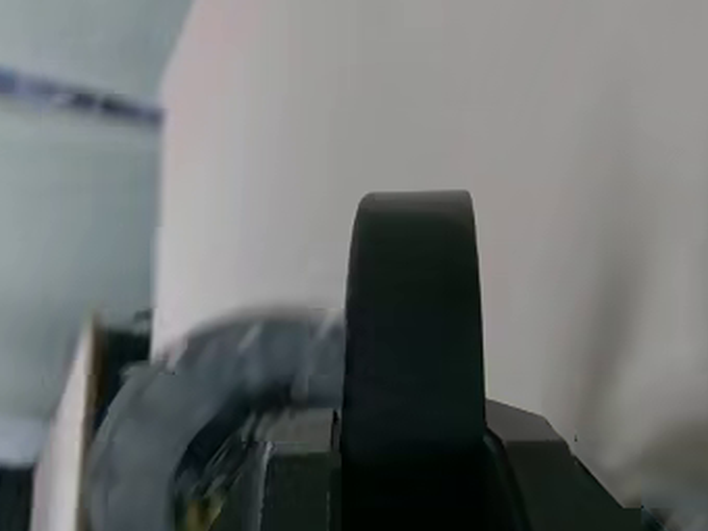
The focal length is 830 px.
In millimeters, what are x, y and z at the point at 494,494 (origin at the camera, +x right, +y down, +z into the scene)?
(12, 20, 72)

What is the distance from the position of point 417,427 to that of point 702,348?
0.12 metres

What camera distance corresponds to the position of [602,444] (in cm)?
20.3

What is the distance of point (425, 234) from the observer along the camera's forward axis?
90mm

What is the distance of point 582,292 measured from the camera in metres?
0.22

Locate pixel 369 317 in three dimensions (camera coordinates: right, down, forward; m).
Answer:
(0.002, 0.005, 0.084)

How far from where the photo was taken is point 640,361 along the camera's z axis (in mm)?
196

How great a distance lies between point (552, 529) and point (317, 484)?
0.02 meters

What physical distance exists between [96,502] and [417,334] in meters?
0.09

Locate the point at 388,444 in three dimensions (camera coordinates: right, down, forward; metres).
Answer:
(0.003, 0.017, 0.076)

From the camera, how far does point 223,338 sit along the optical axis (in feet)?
0.49

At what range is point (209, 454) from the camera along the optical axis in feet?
0.49

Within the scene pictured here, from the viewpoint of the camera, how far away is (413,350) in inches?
3.20

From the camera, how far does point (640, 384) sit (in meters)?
0.20

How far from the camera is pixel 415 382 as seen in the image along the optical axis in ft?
0.26
